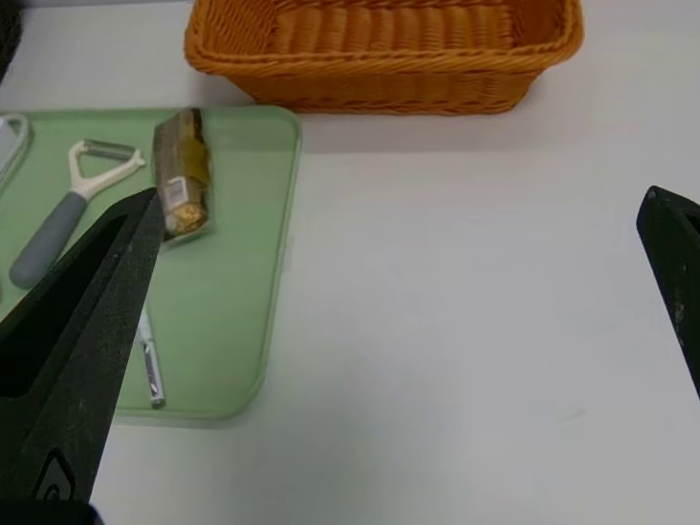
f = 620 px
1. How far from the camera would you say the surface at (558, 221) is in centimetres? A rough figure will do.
44
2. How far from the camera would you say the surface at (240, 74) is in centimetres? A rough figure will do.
45
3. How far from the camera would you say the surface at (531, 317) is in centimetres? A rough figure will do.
41
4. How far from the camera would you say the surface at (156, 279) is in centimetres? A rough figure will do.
45
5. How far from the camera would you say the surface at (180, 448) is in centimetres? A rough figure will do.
39
